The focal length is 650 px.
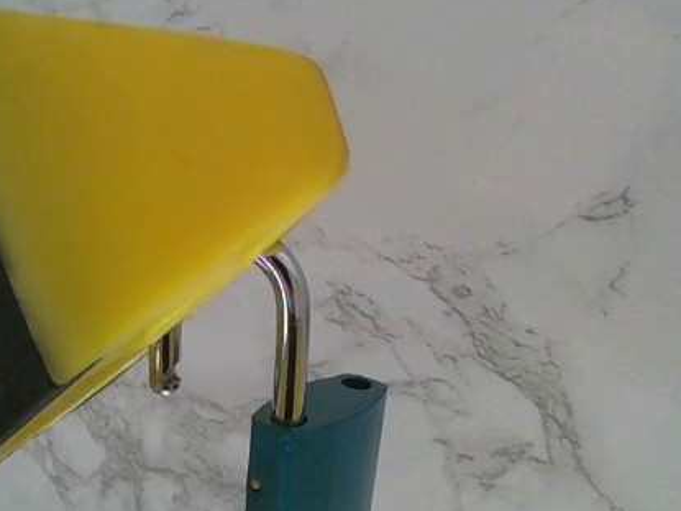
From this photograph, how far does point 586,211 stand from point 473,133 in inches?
1.63

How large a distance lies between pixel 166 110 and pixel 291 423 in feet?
0.14

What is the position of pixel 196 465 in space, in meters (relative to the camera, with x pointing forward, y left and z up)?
(0.233, 0.054, -0.078)

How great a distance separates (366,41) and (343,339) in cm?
10.1

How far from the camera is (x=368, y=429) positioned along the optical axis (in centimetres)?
8.8

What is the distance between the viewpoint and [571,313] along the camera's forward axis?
174 mm

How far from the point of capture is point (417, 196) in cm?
20.5

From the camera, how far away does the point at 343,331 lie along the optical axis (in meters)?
0.21

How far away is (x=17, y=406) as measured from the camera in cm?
5.8

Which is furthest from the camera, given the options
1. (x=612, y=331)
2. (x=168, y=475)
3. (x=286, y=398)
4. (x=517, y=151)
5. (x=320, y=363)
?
(x=168, y=475)

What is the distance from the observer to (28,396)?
0.06m

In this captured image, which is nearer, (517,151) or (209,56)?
(209,56)

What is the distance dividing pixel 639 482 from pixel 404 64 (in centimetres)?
14.1

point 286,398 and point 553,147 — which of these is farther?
point 553,147

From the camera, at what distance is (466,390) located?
0.606 feet

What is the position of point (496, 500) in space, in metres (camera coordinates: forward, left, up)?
(0.174, -0.043, -0.067)

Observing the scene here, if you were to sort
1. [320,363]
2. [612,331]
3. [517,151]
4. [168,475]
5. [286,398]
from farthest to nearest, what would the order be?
[168,475] > [320,363] > [517,151] > [612,331] > [286,398]

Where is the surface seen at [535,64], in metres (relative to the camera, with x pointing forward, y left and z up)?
(0.192, -0.055, 0.054)

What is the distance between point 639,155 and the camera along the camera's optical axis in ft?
0.57

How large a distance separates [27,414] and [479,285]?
0.15m

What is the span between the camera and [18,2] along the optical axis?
0.36 meters

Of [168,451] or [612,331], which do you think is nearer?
[612,331]

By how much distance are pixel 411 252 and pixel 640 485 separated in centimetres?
8.9
